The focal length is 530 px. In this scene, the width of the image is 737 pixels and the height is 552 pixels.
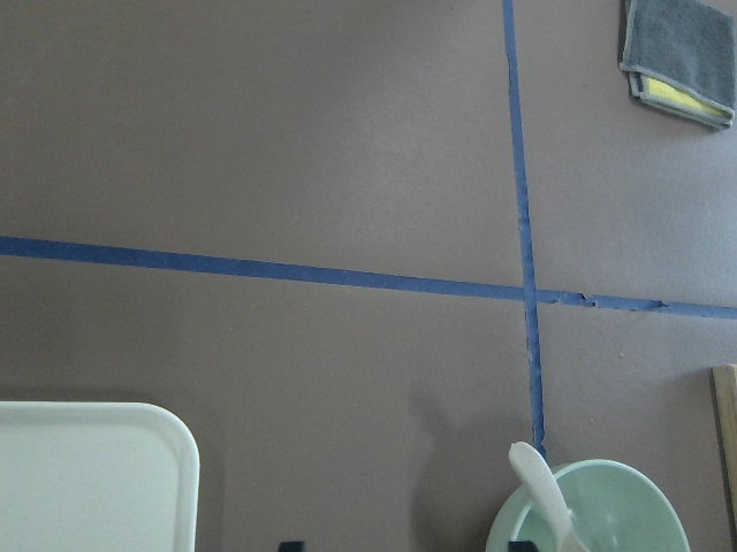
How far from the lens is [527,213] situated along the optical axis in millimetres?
406

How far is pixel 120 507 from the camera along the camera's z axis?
0.892 ft

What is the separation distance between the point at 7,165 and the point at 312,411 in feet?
0.71

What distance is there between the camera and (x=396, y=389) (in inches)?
13.40

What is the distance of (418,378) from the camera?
13.65 inches

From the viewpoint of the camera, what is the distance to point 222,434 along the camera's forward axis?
299 millimetres

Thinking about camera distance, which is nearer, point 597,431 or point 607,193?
point 597,431

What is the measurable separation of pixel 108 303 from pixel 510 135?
307mm

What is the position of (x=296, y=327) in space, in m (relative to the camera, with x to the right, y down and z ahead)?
(-0.044, 0.030, 0.326)

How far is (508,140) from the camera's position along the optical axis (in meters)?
0.41

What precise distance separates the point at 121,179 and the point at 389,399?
0.21m

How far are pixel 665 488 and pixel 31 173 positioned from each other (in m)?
0.47

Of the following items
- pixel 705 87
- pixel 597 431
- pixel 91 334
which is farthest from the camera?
pixel 705 87

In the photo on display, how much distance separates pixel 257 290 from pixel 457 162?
17.6 centimetres

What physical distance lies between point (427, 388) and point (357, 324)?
0.205 feet

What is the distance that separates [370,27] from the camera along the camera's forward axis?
1.276 ft

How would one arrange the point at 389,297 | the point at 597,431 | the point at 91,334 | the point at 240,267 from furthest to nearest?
the point at 597,431
the point at 389,297
the point at 240,267
the point at 91,334

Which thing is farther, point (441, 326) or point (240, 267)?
point (441, 326)

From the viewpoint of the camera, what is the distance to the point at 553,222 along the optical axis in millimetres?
413

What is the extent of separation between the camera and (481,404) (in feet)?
1.18

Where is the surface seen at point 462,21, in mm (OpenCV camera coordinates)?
(74, -203, 421)

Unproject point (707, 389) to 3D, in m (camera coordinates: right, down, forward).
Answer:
(0.276, 0.091, 0.433)

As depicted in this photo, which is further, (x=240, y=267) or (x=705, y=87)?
(x=705, y=87)
